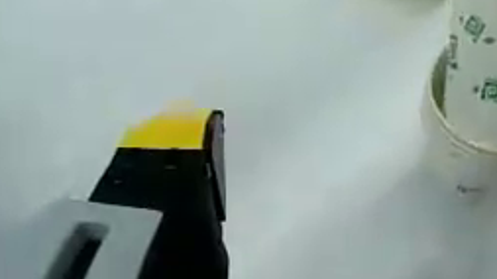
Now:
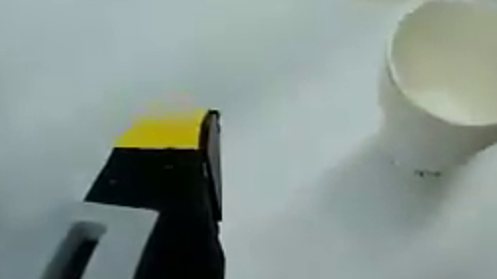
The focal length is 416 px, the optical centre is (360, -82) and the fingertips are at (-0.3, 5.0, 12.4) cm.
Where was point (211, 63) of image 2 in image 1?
[234, 90]
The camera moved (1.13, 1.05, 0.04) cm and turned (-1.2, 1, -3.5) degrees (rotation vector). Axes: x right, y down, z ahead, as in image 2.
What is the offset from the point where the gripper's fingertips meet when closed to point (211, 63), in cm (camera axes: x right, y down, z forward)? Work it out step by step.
Match in image 1: (234, 90)
Lens distortion: too large to triangulate
Depth by eye ≈ 28.2 cm
Right of the camera ≈ -11.1 cm
Down from the camera ≈ 10.8 cm
From the fingertips = (right, down, depth) - fingertips = (-11.1, 10.8, 28.2) - (-0.3, 5.0, 12.4) = (-10.8, 5.8, 15.8) cm
Between the fingers? no
